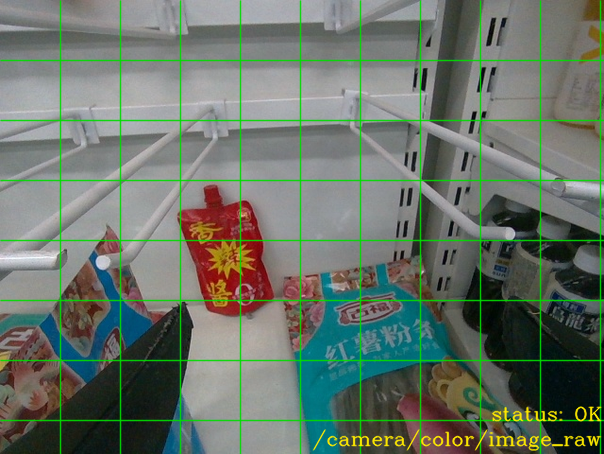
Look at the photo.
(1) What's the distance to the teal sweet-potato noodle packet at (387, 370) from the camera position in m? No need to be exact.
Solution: 0.37
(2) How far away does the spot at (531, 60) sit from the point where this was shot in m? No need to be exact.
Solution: 0.42
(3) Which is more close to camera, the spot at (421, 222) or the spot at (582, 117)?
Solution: spot at (582, 117)
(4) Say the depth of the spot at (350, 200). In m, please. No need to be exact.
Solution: 0.49
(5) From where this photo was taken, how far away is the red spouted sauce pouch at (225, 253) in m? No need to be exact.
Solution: 0.48
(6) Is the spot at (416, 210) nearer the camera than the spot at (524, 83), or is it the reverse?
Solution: spot at (524, 83)
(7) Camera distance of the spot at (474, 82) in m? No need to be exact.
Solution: 0.43
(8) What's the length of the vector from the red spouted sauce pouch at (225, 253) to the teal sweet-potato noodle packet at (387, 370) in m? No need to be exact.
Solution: 0.24
